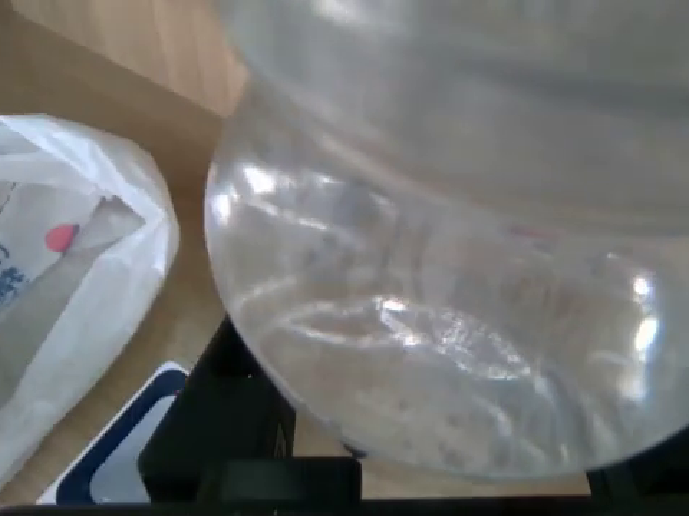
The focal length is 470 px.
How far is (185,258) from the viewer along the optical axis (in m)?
0.433

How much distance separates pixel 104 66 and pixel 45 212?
28.3 cm

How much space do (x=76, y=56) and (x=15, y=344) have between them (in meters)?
0.415

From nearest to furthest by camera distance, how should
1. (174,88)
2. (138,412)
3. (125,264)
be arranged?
(138,412) → (125,264) → (174,88)

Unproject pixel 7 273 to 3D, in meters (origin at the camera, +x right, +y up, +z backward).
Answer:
(-0.274, -0.012, -0.396)

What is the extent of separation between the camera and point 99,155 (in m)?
0.363

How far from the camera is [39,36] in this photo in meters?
0.627

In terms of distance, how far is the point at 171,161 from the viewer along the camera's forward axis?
1.667ft

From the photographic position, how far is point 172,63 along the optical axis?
528 mm

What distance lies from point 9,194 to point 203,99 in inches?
8.65

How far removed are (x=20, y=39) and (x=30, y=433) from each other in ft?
1.846

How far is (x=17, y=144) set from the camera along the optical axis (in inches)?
14.26

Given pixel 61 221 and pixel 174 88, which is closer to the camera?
pixel 61 221

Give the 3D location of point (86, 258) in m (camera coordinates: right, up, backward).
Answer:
(-0.219, 0.000, -0.411)

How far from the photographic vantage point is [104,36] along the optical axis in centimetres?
56.5

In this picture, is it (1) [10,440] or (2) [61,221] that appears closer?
(1) [10,440]

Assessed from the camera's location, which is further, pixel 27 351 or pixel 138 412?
pixel 27 351

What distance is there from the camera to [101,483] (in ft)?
0.846

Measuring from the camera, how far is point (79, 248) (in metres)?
0.415

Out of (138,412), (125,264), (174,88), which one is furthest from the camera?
(174,88)

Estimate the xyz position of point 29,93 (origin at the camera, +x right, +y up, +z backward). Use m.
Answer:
(-0.359, 0.189, -0.553)

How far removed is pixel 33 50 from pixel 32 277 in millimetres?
376

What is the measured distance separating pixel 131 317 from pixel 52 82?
39.0 centimetres
